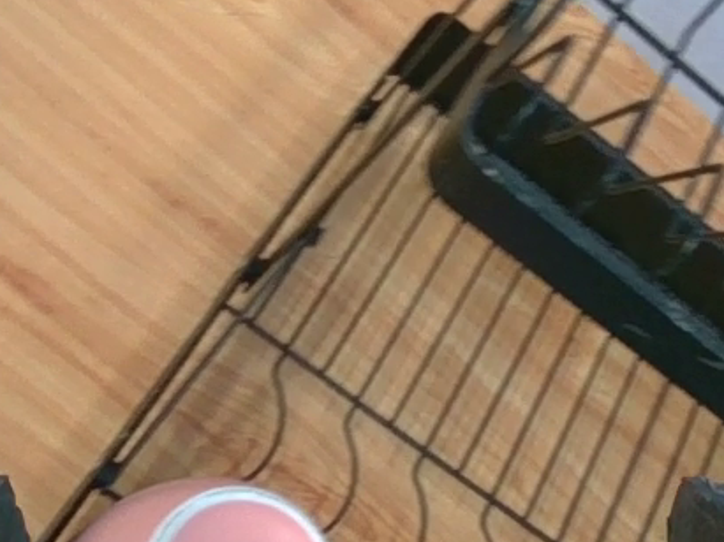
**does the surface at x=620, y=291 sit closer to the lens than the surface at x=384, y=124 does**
yes

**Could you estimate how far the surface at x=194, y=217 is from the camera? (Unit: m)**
0.489m

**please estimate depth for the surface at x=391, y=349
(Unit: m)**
0.500m

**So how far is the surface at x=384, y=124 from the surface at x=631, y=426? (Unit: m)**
0.185m

